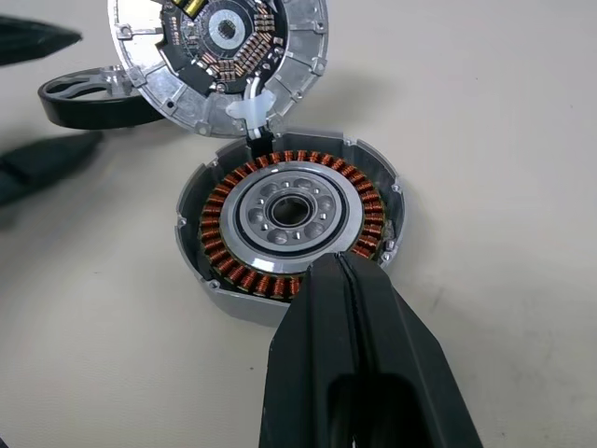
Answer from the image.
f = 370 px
Prompt: Kindly provide the distance between the lid at (219, 56) and the motor housing at (294, 215).
Response: approx 7.8 cm

Prompt: Work out how far the lid at (219, 56) is from the camera's viewpoint.
Response: Looks like 16.2 cm.

Prompt: What's the range from the camera to the spot at (383, 210)?
Response: The camera is 15.4 cm from the spot at (383, 210).

Prompt: What's the z-distance of the spot at (226, 215) from the camera?
Response: 15.5 cm, roughly.

Prompt: How far off is the motor housing at (294, 215) from whoever took this picture?
Response: Close to 15.8 cm.

Prompt: How far apart, point to point, are the spot at (227, 51) and the spot at (383, 210)?
Response: The distance is about 9.8 cm.

Prompt: How far away does the spot at (211, 133) sit from the point where this was shot?
Response: About 16.8 cm from the camera.

